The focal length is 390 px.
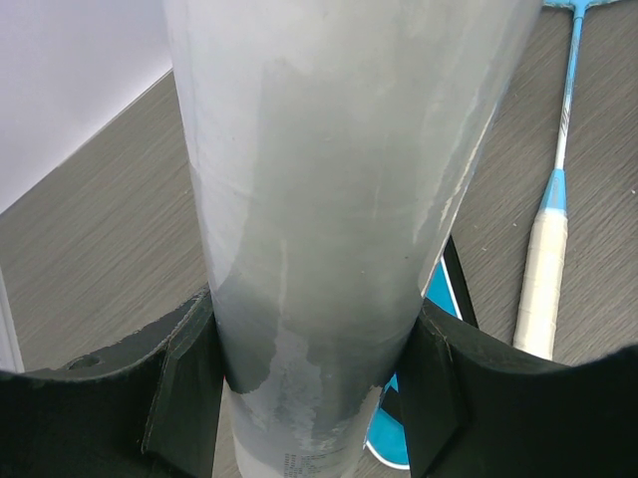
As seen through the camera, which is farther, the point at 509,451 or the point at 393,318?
the point at 393,318

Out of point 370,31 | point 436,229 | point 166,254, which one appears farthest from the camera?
point 166,254

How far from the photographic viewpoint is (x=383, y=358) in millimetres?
103

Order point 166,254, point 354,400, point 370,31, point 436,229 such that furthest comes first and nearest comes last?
point 166,254 > point 354,400 > point 436,229 > point 370,31

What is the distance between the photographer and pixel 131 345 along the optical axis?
0.086 m

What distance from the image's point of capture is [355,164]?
0.199ft

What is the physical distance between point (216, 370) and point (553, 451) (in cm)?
9.4

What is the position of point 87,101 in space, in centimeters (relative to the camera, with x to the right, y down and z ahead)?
(-35.7, -21.5, 59.4)

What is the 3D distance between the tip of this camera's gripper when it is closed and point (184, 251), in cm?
34.0

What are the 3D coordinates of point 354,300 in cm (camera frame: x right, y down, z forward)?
(0.7, 1.2, 8.2)

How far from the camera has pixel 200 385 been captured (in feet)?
0.343

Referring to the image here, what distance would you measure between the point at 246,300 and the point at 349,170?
42 millimetres

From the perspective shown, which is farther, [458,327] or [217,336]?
[217,336]

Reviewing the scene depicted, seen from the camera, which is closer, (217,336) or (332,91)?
(332,91)

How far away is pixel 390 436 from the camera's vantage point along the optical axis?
0.289 meters

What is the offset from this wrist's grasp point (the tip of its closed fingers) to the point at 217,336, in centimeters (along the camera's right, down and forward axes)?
(-2.9, 1.1, -2.7)

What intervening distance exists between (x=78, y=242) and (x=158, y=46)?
32.5 cm

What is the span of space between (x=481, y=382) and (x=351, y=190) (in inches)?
1.55

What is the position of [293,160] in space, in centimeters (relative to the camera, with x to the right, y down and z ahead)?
(-0.4, -1.3, 6.1)

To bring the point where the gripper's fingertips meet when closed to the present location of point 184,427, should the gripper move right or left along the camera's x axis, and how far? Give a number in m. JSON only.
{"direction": "left", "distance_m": 0.029}

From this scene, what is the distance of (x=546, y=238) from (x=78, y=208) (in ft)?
1.885

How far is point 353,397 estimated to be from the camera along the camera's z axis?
0.365 feet

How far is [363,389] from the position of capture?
11.0cm

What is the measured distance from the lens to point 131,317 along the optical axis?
1.444 ft

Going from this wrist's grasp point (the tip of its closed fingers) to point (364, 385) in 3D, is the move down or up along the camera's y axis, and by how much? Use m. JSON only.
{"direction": "down", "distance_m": 0.022}

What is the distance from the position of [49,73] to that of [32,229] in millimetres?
223

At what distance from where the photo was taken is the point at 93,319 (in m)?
0.457
